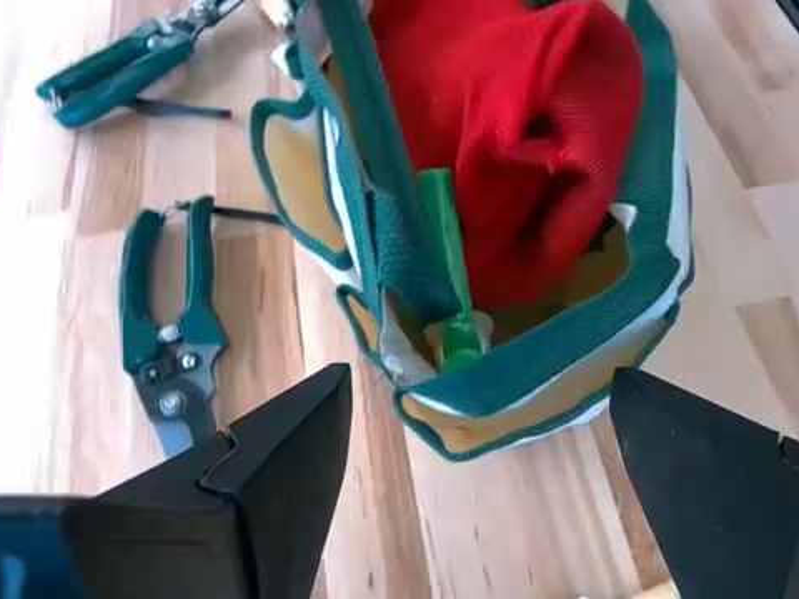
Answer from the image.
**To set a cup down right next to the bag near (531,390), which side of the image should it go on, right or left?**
right

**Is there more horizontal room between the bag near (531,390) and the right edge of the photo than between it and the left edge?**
no

